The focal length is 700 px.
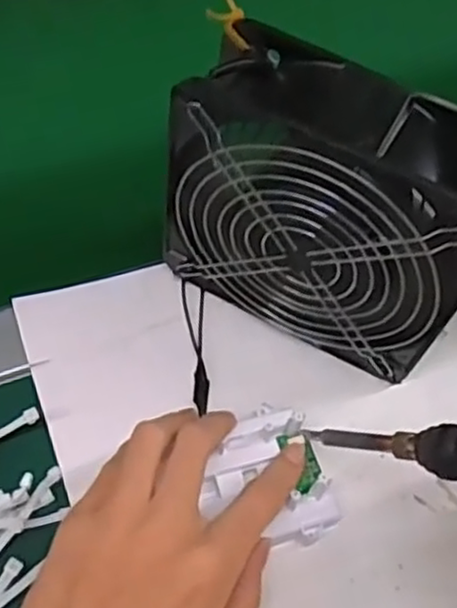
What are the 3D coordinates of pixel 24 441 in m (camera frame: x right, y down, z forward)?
(-0.100, 0.067, 0.351)

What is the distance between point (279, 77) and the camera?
0.321m

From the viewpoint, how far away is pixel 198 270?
39.5cm

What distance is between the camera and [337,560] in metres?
0.343

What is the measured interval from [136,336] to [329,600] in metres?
0.165

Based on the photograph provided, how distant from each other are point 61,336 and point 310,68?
0.194m

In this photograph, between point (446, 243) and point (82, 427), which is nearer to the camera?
point (446, 243)

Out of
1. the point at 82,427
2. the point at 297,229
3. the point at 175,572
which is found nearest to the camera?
the point at 175,572

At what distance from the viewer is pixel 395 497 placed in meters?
0.361

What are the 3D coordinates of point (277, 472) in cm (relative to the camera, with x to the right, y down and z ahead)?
(2.3, 7.7, 33.0)

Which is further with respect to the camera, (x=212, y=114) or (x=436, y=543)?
(x=436, y=543)

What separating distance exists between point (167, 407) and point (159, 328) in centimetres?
4.7

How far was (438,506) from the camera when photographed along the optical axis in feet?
1.176

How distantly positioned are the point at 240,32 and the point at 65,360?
19.2 centimetres

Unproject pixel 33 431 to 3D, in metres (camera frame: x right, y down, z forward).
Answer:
(-0.097, 0.063, 0.354)

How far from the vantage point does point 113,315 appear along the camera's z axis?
1.304 ft

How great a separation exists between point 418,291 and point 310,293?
0.192 ft

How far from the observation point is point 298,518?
336 millimetres

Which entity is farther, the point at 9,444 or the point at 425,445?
the point at 9,444

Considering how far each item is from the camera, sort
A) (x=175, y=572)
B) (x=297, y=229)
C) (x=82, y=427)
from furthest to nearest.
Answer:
(x=82, y=427) > (x=297, y=229) > (x=175, y=572)

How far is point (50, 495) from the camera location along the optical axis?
34.3 centimetres

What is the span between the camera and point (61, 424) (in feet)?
1.194

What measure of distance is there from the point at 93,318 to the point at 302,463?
0.140m
